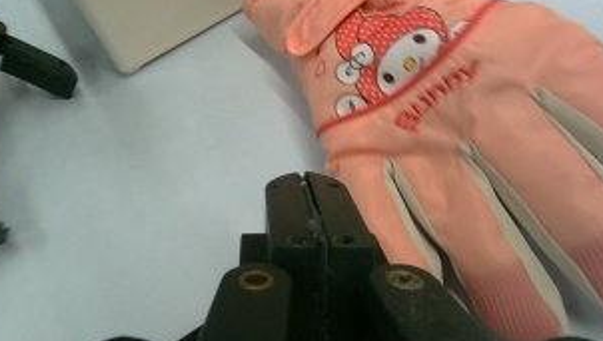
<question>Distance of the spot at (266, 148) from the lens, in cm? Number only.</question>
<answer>21.0</answer>
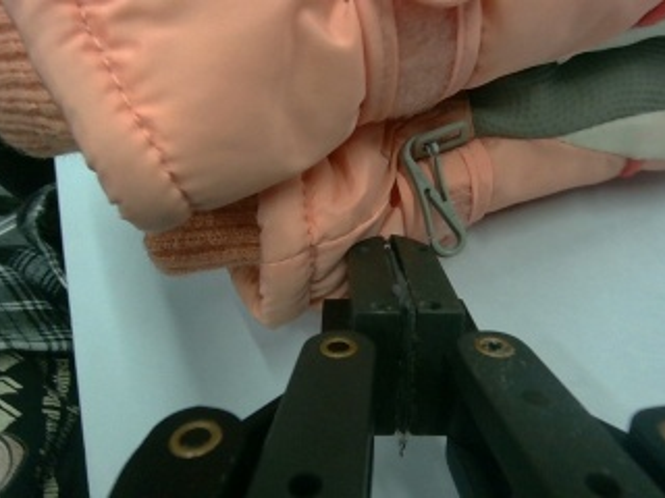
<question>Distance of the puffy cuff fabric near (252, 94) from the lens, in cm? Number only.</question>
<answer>8.0</answer>
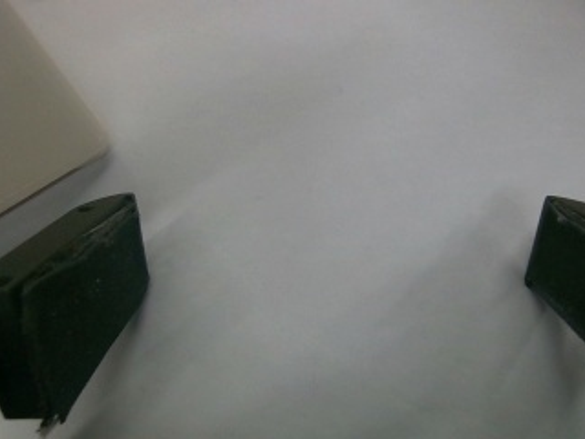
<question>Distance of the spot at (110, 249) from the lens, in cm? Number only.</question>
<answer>7.4</answer>
